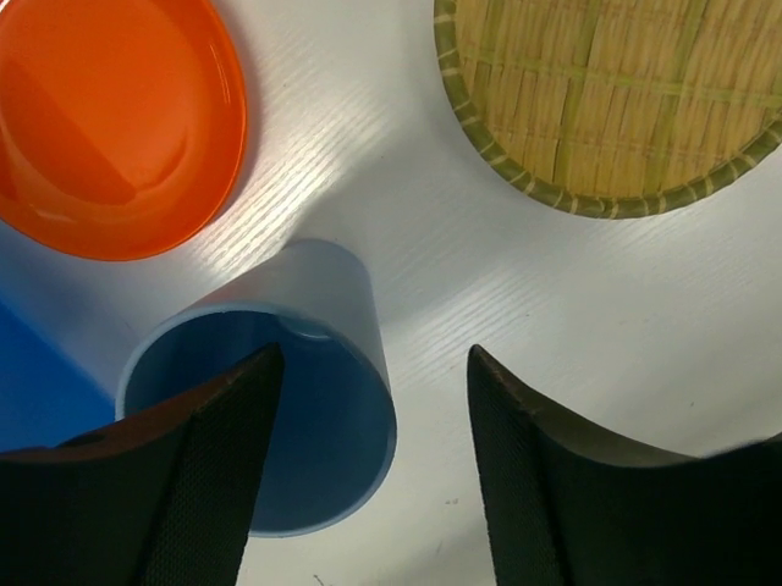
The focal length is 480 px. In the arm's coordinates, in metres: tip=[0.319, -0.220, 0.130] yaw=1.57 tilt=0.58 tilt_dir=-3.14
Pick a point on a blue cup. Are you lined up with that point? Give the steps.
Blue cup: at (306, 299)
Where the gripper would land: (371, 351)
Error right in the picture ≈ -0.019 m
Error up in the picture ≈ 0.017 m
Picture right, in the arm's axes = (cos(yaw), sin(yaw)) = (cos(1.57), sin(1.57)) = (0.001, 1.000)
Picture up, in the arm's axes = (-sin(yaw), cos(yaw)) = (-1.000, 0.001)
Move = error right × picture right + error up × picture up = -0.019 × (0.001, 1.000) + 0.017 × (-1.000, 0.001) = (-0.017, -0.019) m
Goal = tip + move = (0.319, -0.220) + (-0.017, -0.019) = (0.302, -0.239) m
Length of the move = √((-0.017)² + (-0.019)²) = 0.025 m
Lined up (within 0.02 m)? 0.025 ≥ 0.02, so no
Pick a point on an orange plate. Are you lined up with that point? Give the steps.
Orange plate: at (124, 100)
Where the gripper would land: (371, 351)
Error right in the picture ≈ -0.122 m
Error up in the picture ≈ 0.082 m
Picture right, in the arm's axes = (cos(yaw), sin(yaw)) = (cos(1.57), sin(1.57)) = (0.001, 1.000)
Picture up, in the arm's axes = (-sin(yaw), cos(yaw)) = (-1.000, 0.001)
Move = error right × picture right + error up × picture up = -0.122 × (0.001, 1.000) + 0.082 × (-1.000, 0.001) = (-0.082, -0.122) m
Goal = tip + move = (0.319, -0.220) + (-0.082, -0.122) = (0.237, -0.342) m
Length of the move = √((-0.082)² + (-0.122)²) = 0.147 m
Lined up (within 0.02 m)? 0.147 ≥ 0.02, so no
